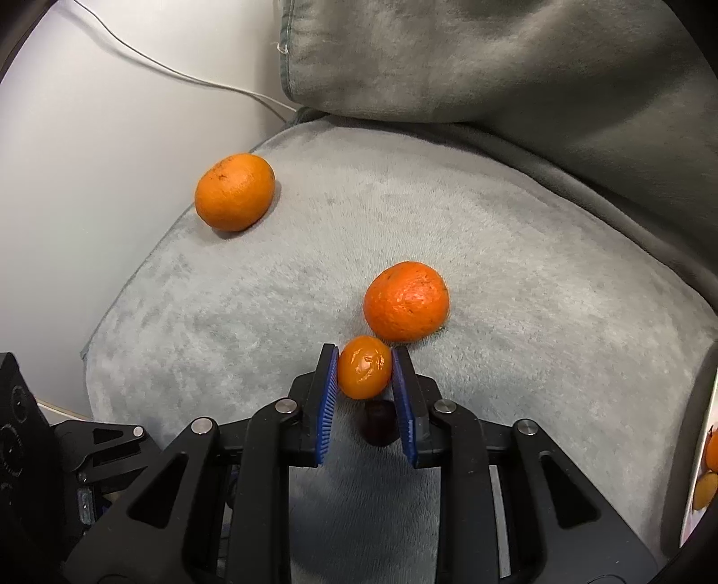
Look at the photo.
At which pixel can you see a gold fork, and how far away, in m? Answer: I can't find the gold fork in this picture.
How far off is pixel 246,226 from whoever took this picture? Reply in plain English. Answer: The camera is 0.208 meters from pixel 246,226.
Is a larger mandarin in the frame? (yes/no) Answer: yes
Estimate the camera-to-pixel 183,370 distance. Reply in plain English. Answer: The depth is 0.156 meters.
